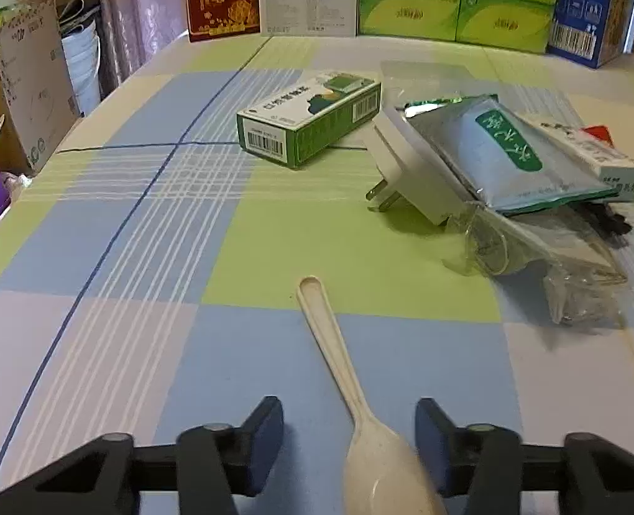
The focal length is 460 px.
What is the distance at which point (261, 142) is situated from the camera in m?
0.328

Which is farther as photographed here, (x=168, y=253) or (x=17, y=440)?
(x=168, y=253)

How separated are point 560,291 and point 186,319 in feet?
0.576

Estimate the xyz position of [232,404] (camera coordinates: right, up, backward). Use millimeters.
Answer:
(-35, -59, -182)

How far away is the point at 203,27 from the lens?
1.883ft

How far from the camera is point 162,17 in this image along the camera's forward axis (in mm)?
1385

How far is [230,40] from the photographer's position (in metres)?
0.578

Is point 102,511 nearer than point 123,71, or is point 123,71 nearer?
point 102,511

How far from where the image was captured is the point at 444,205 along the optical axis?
0.252m

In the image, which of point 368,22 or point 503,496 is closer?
point 503,496

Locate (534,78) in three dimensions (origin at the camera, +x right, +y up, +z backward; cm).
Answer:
(25.0, 21.6, -47.6)

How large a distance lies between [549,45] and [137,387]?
0.665m

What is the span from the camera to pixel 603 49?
52.8 cm

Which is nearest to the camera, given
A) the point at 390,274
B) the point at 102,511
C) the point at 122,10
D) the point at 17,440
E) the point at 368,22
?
the point at 102,511

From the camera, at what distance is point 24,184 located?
2.791ft

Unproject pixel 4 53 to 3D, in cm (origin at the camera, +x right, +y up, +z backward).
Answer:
(-71.9, 48.1, -81.3)

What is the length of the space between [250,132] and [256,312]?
16.2 centimetres

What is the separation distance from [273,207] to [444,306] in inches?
4.96

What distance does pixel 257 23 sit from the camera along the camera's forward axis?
0.589 metres

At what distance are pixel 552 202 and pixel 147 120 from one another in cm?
34.7

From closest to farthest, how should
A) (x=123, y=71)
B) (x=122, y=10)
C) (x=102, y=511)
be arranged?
(x=102, y=511) → (x=122, y=10) → (x=123, y=71)

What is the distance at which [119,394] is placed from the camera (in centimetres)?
18.5
